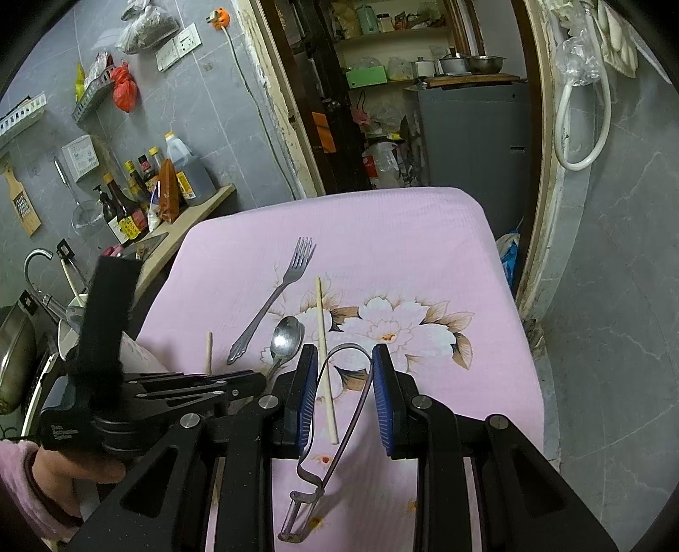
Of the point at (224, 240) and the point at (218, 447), the point at (224, 240) is lower.
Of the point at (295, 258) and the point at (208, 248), the point at (295, 258) is lower.
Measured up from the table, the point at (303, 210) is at 2.1 centimetres.
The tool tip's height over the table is 7.2 centimetres.
